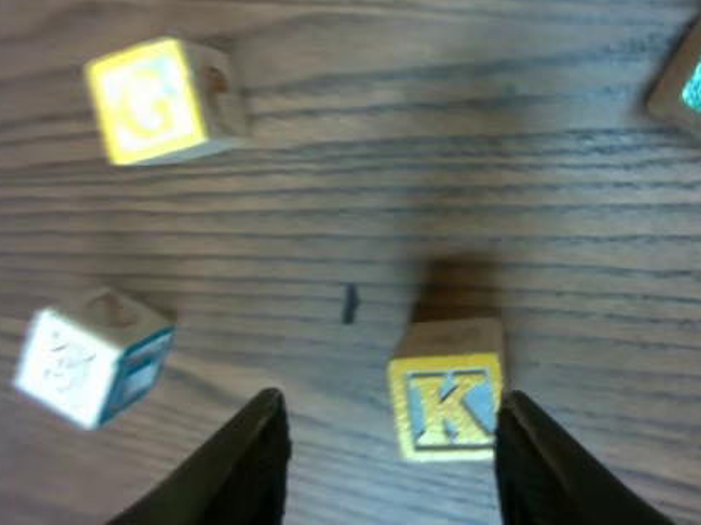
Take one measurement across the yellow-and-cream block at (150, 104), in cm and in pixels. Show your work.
Real span ≈ 4.1 cm
Edge pixels: (96, 119), (235, 82)
Span in pixels = √((235 − 96)² + (119 − 82)²) = 144 px
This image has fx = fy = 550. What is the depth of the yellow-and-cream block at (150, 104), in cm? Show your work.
Depth = focal length × real span ÷ span in pixels = 550 × 4.1 ÷ 144 = 15.7 cm
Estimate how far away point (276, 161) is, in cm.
17.8
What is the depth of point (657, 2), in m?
0.150
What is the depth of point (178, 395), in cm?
19.7
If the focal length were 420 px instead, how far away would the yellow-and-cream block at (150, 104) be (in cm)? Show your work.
Depth = focal length × real span ÷ span in pixels = 420 × 4.1 ÷ 144 = 12.0 cm
